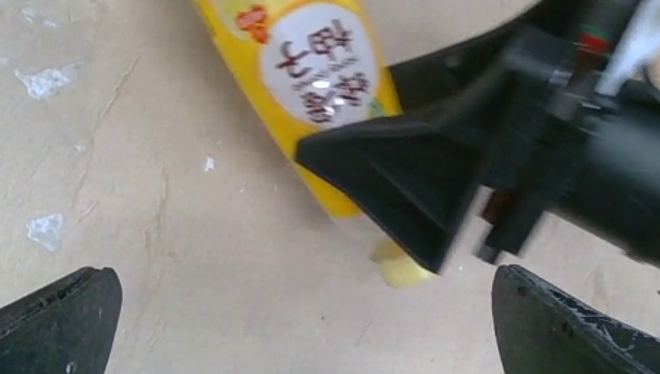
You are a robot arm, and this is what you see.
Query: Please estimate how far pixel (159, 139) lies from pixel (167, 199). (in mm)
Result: 31
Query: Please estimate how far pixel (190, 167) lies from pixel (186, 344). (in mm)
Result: 90
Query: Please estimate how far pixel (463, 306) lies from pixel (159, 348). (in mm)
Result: 196
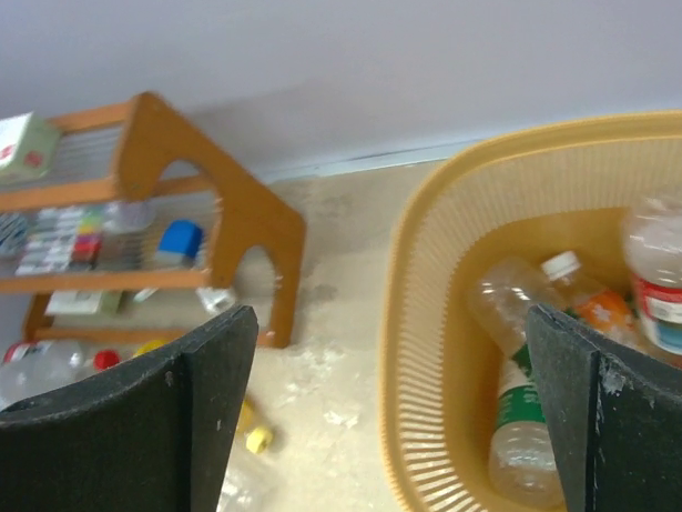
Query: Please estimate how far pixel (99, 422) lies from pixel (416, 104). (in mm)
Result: 581
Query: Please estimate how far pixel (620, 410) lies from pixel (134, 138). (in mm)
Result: 452
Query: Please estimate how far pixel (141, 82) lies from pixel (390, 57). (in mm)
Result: 310
